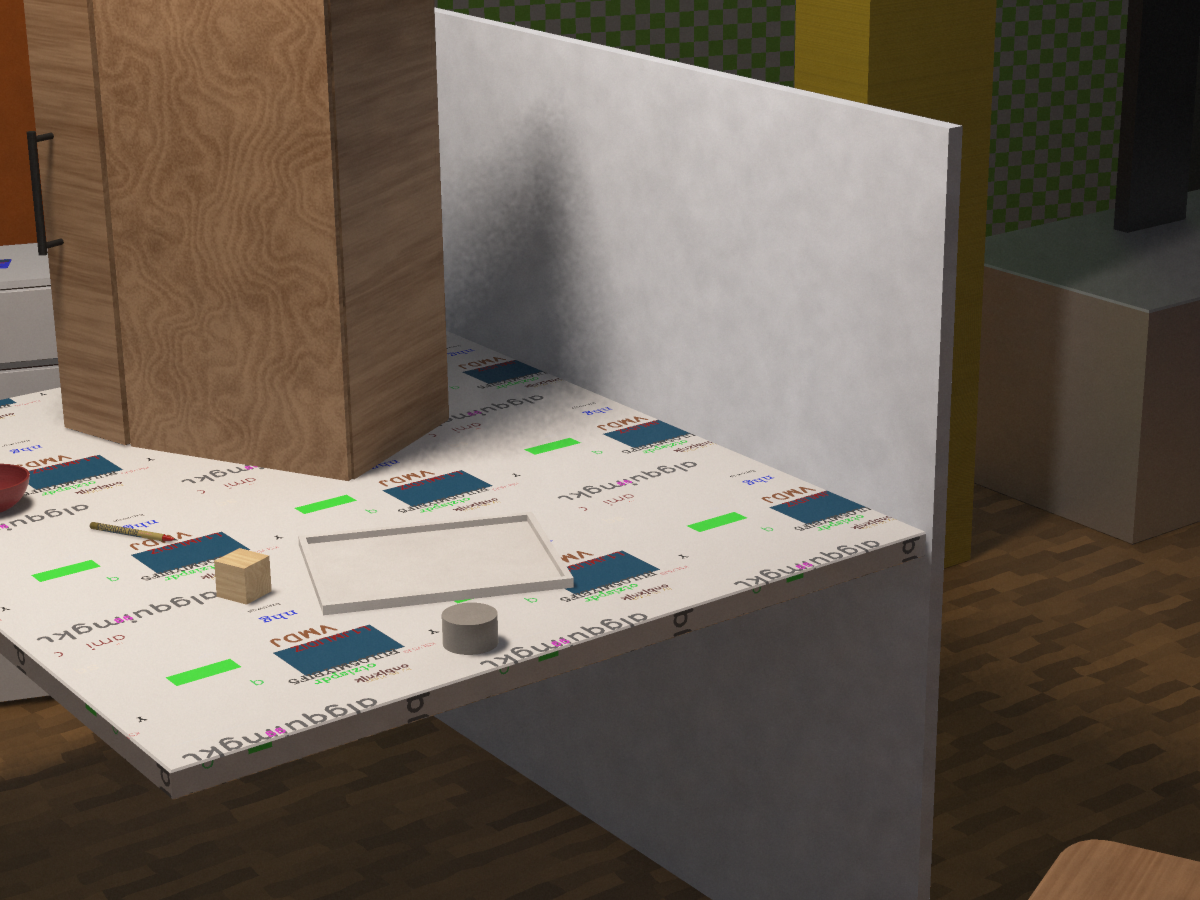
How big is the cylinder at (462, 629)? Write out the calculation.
Physical span ≈ 5.4 cm
Edge pixels: (442, 629), (497, 629)
Apparent span = 497 − 442 = 55 px
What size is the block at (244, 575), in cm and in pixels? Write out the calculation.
Physical span ≈ 5.7 cm
Edge pixels: (215, 578), (270, 574)
Apparent span = √((270 − 215)² + (578 − 574)²) = 55 px
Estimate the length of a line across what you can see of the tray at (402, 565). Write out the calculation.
Physical span ≈ 26.8 cm
Edge pixels: (309, 575), (555, 549)
Apparent span = √((555 − 309)² + (575 − 549)²) = 247 px
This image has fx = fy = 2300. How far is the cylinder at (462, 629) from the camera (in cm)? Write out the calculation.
Depth = focal length × physical span ÷ apparent span = 2300 × 5.4 ÷ 55 = 225.8 cm
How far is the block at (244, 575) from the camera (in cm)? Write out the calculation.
Depth = focal length × physical span ÷ apparent span = 2300 × 5.7 ÷ 55 = 238.4 cm
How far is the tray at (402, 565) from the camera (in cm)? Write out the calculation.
Depth = focal length × physical span ÷ apparent span = 2300 × 26.8 ÷ 247 = 249.6 cm
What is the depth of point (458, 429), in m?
2.902
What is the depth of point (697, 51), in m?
5.593
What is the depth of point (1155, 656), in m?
3.759
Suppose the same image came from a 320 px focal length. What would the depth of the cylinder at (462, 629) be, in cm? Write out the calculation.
Depth = focal length × physical span ÷ apparent span = 320 × 5.4 ÷ 55 = 31.4 cm
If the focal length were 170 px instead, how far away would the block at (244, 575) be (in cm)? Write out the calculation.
Depth = focal length × physical span ÷ apparent span = 170 × 5.7 ÷ 55 = 17.6 cm
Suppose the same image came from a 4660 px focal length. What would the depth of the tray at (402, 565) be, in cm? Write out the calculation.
Depth = focal length × physical span ÷ apparent span = 4660 × 26.8 ÷ 247 = 505.6 cm
